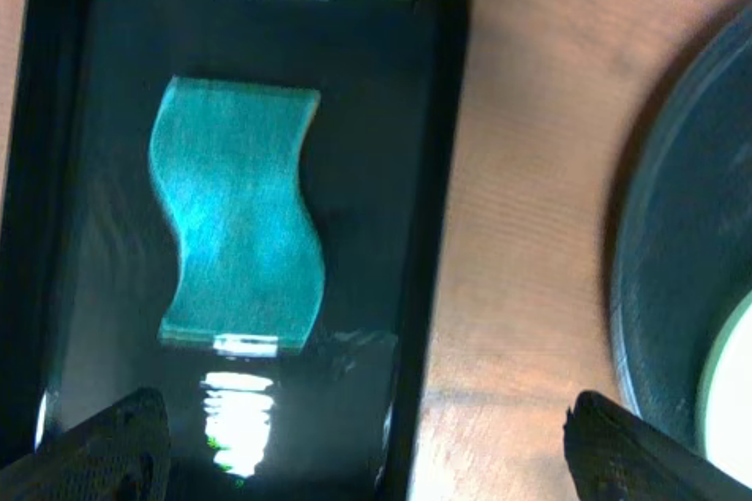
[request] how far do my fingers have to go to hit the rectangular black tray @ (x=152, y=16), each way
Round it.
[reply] 11 cm to the left, 6 cm up, 20 cm forward.
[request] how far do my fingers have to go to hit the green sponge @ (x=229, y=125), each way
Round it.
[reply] 6 cm to the left, 2 cm up, 16 cm forward.
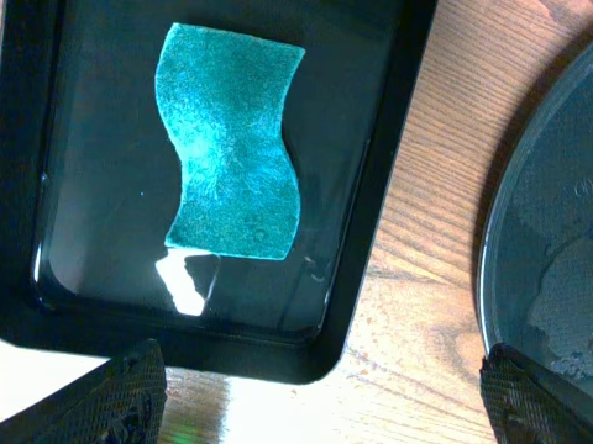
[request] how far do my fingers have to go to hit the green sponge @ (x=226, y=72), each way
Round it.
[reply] 5 cm to the left, 5 cm up, 14 cm forward.
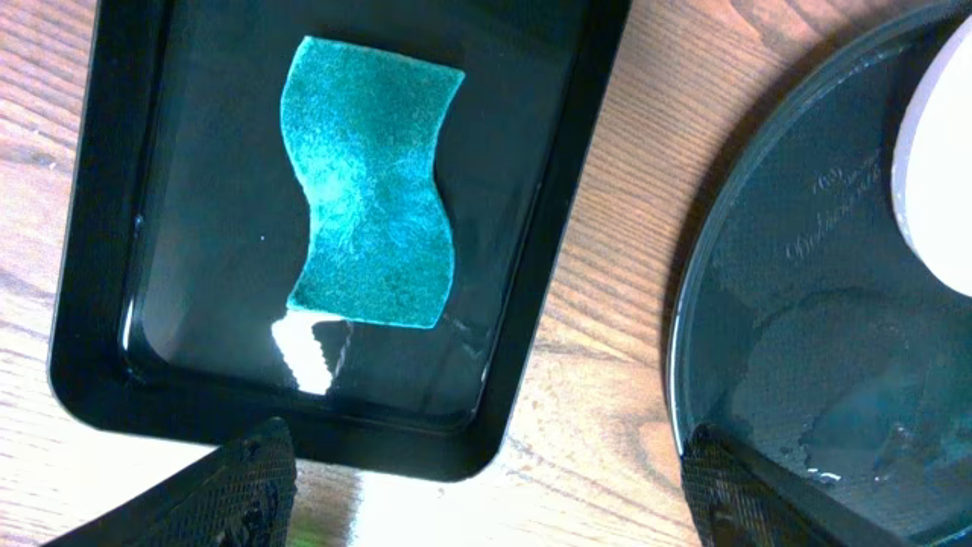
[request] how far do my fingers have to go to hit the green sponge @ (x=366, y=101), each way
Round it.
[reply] 5 cm to the left, 5 cm up, 14 cm forward.
